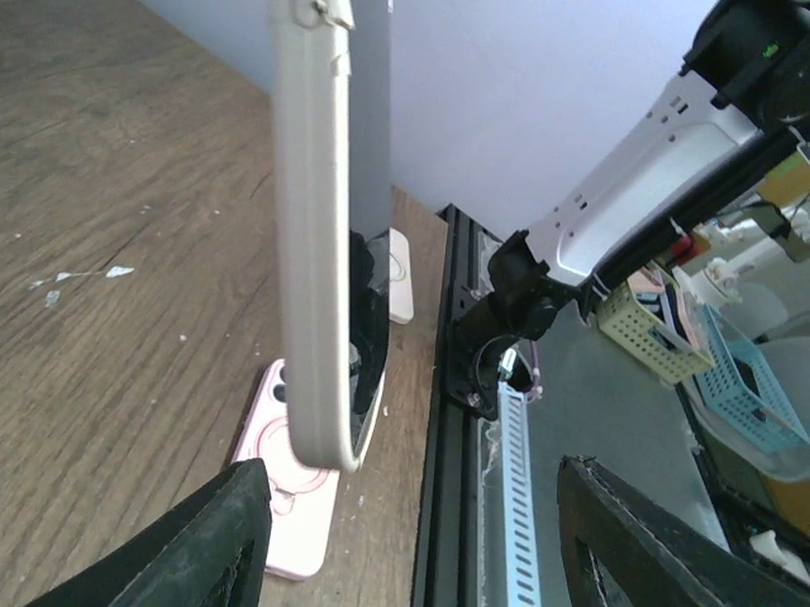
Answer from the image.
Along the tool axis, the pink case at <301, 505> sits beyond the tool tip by 0.173 m.
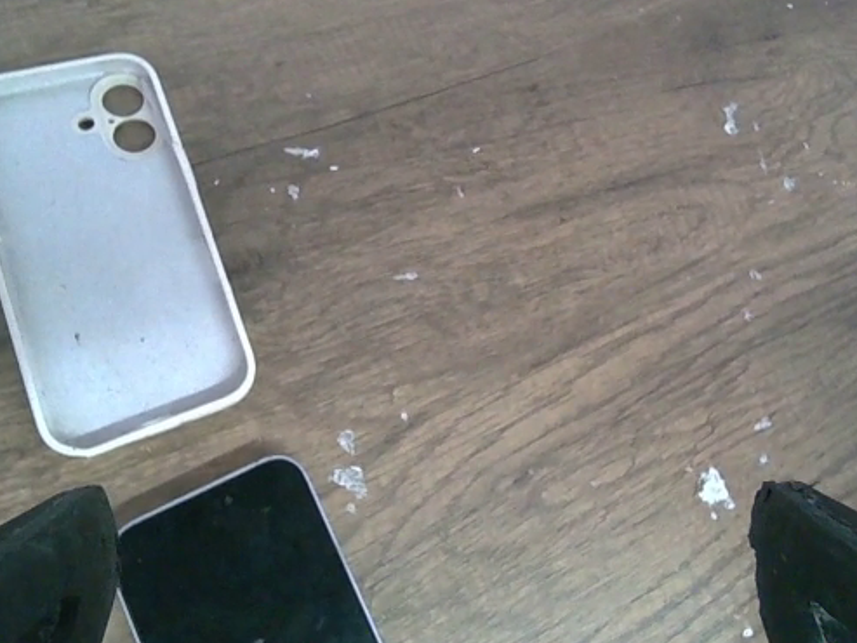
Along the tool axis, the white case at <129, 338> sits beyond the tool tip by 0.148 m.
